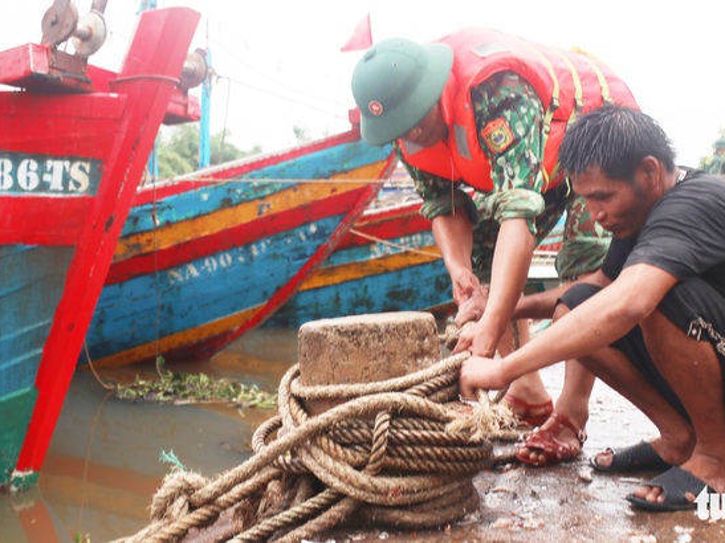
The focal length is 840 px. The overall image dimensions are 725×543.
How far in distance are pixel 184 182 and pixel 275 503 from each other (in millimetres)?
5545

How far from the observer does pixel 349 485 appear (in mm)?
1878

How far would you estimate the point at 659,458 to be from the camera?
8.00ft

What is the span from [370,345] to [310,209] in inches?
233

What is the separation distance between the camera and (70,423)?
589 cm

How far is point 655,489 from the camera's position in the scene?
2.11 meters

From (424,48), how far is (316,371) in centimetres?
108

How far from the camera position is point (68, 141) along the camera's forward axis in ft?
13.5

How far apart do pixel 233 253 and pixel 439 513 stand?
589 centimetres

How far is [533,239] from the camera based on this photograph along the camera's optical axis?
7.82 ft

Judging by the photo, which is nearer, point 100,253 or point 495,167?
point 495,167

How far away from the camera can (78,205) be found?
13.9ft

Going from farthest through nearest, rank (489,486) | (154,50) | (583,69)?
(154,50), (583,69), (489,486)

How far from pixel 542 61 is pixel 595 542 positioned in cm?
149

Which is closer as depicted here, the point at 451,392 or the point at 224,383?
the point at 451,392

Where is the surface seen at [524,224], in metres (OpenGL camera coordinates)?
(0.45, 0.13, -2.34)

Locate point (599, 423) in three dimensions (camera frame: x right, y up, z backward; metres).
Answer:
(0.89, -0.57, -3.17)

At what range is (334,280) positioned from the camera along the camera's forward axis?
1009cm

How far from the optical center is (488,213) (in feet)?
8.63

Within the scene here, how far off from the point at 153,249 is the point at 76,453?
2.55 m

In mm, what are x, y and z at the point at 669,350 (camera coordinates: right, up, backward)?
(716, -184, -1970)

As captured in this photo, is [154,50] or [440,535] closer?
[440,535]

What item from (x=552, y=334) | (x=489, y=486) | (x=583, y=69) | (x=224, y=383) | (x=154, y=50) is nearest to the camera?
(x=552, y=334)
